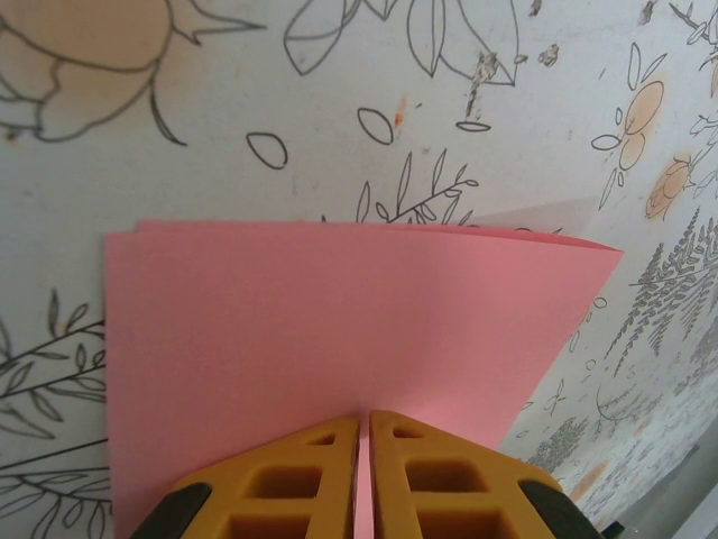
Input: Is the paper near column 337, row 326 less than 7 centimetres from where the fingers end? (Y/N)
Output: Y
